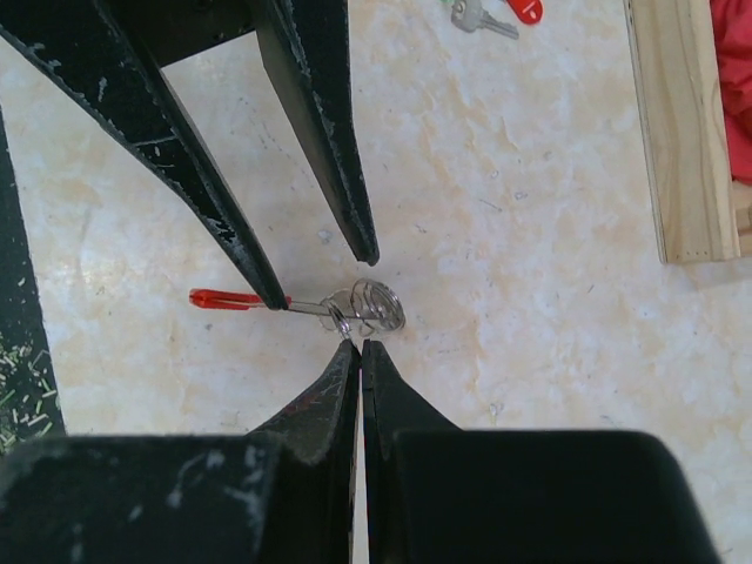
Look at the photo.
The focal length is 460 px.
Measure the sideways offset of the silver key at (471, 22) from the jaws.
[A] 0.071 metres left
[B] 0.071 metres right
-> [B]
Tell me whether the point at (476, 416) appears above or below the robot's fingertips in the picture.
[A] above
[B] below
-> [B]
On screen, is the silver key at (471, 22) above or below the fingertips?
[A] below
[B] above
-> [B]
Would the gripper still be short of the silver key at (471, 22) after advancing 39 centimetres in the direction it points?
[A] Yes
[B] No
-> [B]
